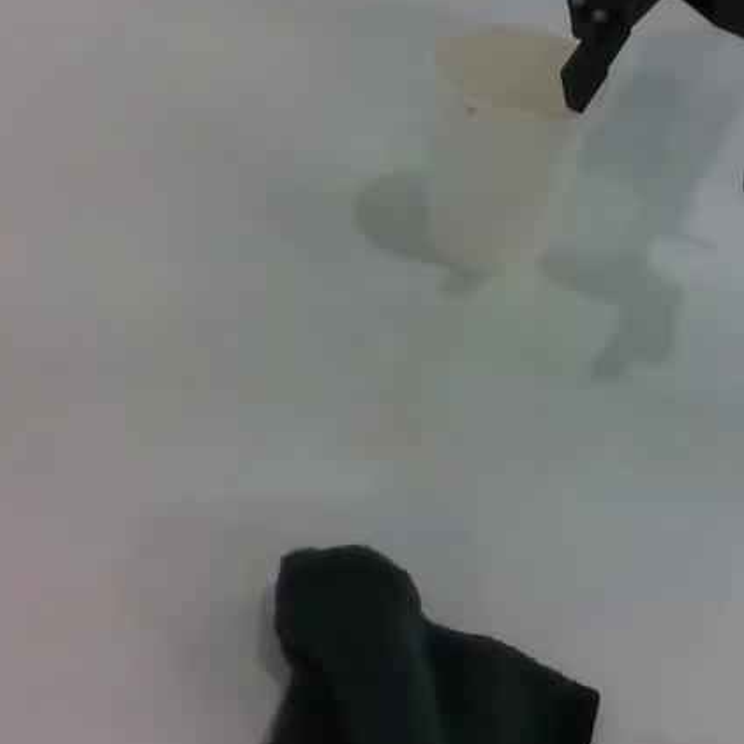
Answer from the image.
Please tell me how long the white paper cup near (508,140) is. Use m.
I'd say 0.097 m.

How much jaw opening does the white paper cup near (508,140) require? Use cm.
Approximately 5.8 cm.

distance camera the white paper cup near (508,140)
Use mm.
Its depth is about 390 mm.

